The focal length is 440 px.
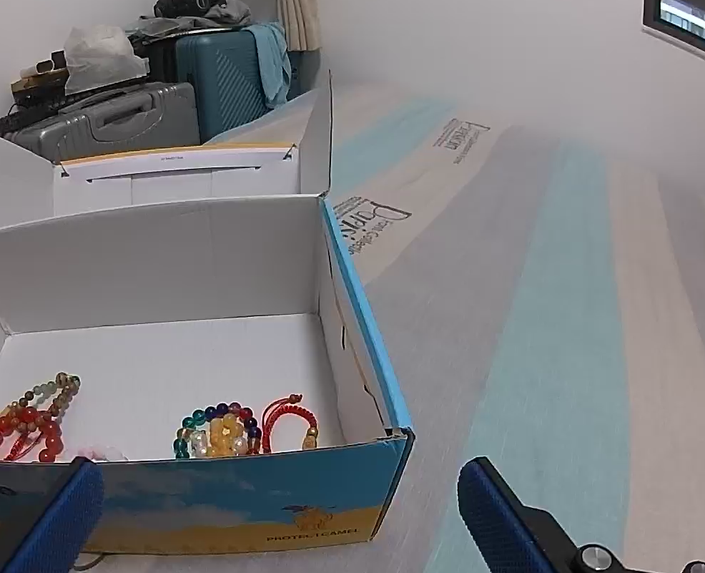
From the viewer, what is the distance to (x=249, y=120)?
113.3cm

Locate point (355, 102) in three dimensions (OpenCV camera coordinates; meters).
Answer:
(0.022, -0.500, 1.128)

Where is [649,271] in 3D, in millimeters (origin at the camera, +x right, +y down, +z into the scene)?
(490, -41, 604)

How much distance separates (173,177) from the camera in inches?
21.10

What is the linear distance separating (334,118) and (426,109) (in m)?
0.27

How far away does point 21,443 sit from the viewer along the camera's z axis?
0.25 metres

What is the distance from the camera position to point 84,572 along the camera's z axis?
19.8cm

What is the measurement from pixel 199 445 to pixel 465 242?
0.44 metres

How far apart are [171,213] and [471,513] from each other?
312 mm

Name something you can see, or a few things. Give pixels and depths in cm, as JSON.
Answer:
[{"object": "box", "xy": [203, 511], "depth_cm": 18.3}, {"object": "bed", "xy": [523, 341], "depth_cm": 41.5}]

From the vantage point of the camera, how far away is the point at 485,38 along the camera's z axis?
3.469ft

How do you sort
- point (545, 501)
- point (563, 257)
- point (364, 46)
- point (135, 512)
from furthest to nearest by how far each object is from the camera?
point (364, 46) → point (563, 257) → point (545, 501) → point (135, 512)

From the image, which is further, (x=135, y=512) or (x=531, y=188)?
(x=531, y=188)

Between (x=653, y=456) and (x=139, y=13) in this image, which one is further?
(x=139, y=13)

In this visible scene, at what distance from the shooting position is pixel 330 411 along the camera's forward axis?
1.051ft

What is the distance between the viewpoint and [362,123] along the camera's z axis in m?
1.02

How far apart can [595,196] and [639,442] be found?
662mm

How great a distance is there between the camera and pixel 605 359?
1.329ft
